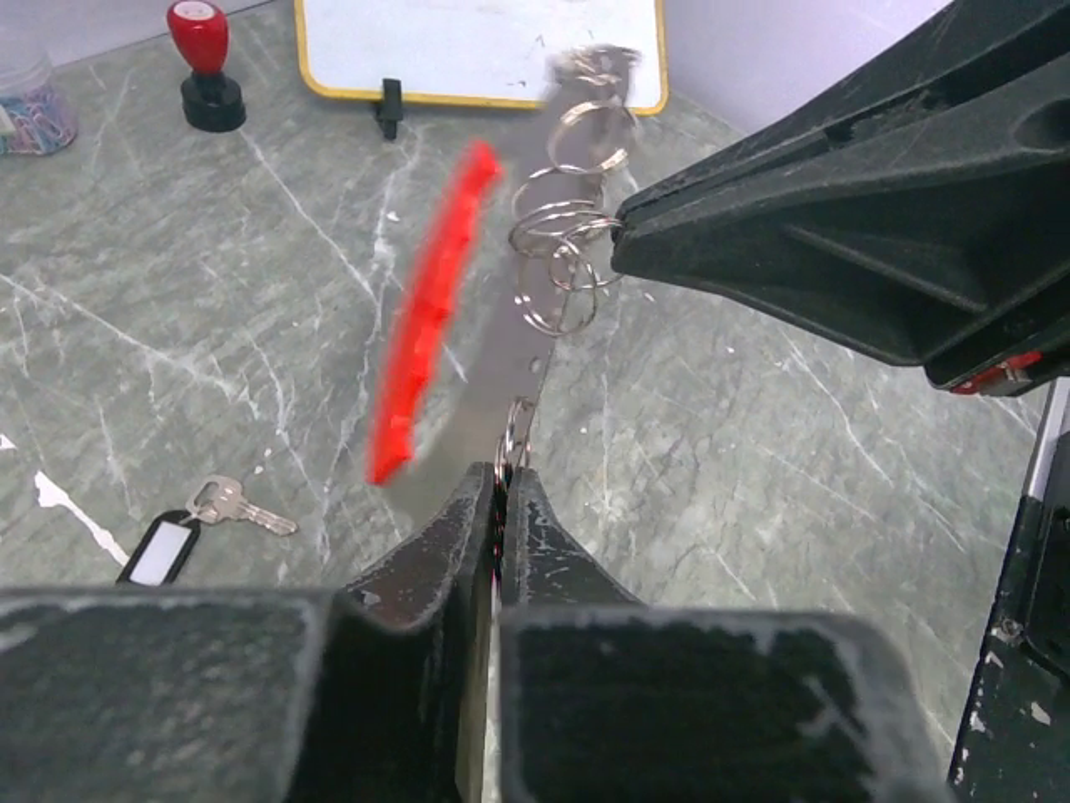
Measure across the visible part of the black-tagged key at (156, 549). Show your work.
Physical span ≈ 2.2 cm
Edges: (140, 540), (182, 565)
Span in the image = √((182 - 140)² + (565 - 540)²) = 49 px
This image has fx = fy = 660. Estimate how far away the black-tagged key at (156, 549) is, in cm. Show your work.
Distance from the camera = focal length × physical span / span in the image = 660 × 2.2 / 49 = 29.6 cm
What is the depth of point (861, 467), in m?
0.418
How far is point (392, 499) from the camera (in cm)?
33.9
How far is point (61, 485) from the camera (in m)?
0.307
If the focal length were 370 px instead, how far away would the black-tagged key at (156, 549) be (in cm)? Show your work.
Distance from the camera = focal length × physical span / span in the image = 370 × 2.2 / 49 = 16.6 cm
